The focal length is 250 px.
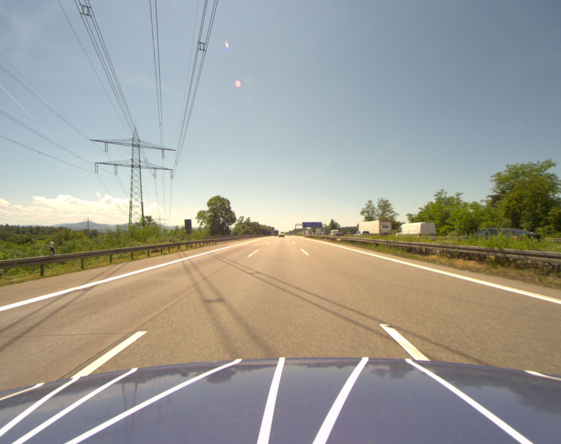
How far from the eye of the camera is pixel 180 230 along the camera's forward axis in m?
36.0

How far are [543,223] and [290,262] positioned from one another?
1352 inches

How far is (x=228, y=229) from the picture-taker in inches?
3030

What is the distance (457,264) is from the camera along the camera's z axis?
10.2 m

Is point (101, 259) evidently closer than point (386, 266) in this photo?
No

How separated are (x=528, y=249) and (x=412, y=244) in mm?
6645

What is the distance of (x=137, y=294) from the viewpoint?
6813 mm

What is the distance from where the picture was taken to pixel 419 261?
12.1 metres

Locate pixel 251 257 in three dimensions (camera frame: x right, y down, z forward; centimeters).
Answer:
(-190, 235, 1601)

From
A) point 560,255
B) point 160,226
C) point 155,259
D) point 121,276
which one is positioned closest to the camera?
point 560,255

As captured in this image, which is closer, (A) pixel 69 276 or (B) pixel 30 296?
(B) pixel 30 296

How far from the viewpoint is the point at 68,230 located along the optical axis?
170 feet

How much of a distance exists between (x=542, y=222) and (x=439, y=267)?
98.0 feet

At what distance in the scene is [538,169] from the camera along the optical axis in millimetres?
34815

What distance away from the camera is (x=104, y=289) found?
7538mm

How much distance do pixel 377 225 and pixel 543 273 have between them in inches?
1793

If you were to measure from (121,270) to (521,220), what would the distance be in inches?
1647

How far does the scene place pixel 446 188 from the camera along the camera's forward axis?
48.1m

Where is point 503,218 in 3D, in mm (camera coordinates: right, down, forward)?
(30139, -373, 33178)

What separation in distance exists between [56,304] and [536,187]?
42.7 meters

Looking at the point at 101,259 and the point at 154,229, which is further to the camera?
the point at 154,229

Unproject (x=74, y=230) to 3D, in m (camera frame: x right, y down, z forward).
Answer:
(-44.53, 1.98, 53.19)

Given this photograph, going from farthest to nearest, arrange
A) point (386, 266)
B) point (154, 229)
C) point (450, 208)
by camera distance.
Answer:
point (450, 208) > point (154, 229) > point (386, 266)
